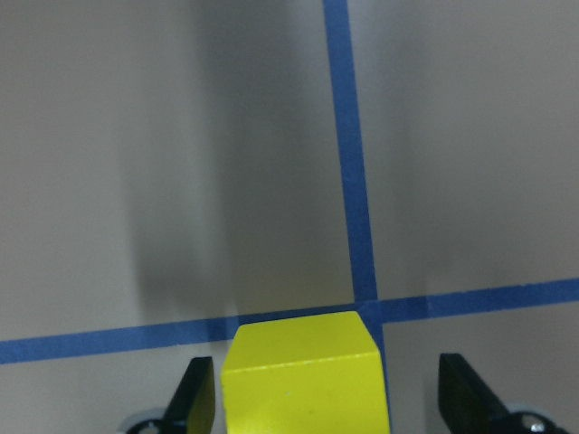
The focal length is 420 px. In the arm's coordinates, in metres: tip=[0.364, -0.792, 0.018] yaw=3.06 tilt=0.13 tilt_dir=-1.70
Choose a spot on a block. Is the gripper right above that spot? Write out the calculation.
Block: at (302, 374)
Spot straight below the gripper: (324, 368)
Error right in the picture ≈ -0.009 m
Error up in the picture ≈ 0.009 m
Picture right, in the arm's axes = (cos(yaw), sin(yaw)) = (cos(3.06), sin(3.06)) = (-0.997, 0.082)
Picture up, in the arm's axes = (-sin(yaw), cos(yaw)) = (-0.082, -0.997)
Move = error right × picture right + error up × picture up = -0.009 × (-0.997, 0.082) + 0.009 × (-0.082, -0.997) = (0.008, -0.010) m
Goal = tip + move = (0.364, -0.792) + (0.008, -0.010) = (0.372, -0.802) m
Distance to move = √(0.008² + (-0.010)²) = 0.013 m
Lined up (within 0.02 m)? 0.013 < 0.02, so yes
